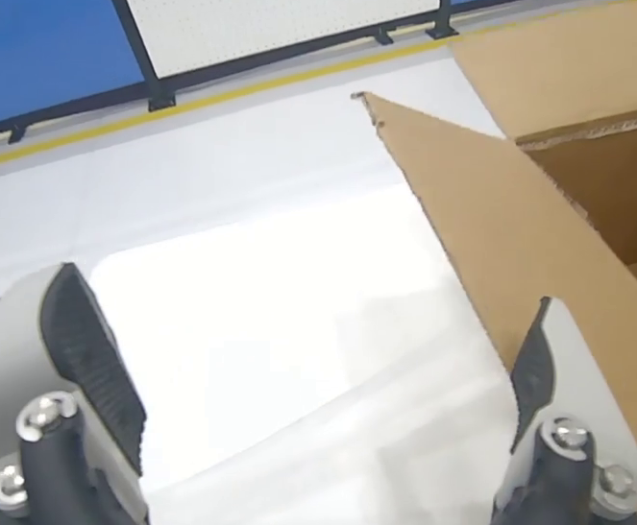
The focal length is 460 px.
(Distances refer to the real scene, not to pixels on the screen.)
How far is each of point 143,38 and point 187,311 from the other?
206.8cm

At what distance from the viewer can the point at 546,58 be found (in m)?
0.346

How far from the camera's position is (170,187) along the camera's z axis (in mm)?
1809

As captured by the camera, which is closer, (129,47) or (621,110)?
(621,110)

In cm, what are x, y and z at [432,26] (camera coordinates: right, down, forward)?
(59.9, -124.2, 243.9)

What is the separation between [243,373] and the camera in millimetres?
397

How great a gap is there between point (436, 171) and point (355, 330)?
206mm

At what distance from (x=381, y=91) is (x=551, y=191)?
6.573 ft

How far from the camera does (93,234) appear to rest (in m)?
1.670

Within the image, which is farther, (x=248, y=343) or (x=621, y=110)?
(x=248, y=343)

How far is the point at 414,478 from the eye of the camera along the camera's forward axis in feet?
1.044

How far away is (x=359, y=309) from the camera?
1.400 ft

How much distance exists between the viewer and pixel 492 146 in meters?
0.283

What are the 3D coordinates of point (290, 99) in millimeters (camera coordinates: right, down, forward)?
(-129, -766, 2173)

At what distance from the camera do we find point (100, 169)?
197.3 centimetres

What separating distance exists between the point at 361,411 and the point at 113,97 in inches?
90.67

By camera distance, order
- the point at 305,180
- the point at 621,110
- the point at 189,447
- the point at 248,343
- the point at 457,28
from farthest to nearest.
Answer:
the point at 457,28
the point at 305,180
the point at 248,343
the point at 189,447
the point at 621,110

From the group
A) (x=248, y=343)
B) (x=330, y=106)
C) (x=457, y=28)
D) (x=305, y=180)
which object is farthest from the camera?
(x=457, y=28)

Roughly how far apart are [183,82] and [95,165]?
0.626 m

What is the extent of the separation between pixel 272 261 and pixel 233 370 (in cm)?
13.0

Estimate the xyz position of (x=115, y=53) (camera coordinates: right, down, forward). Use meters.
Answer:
(-0.929, -0.962, 2.088)

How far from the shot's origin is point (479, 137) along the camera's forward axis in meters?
0.285
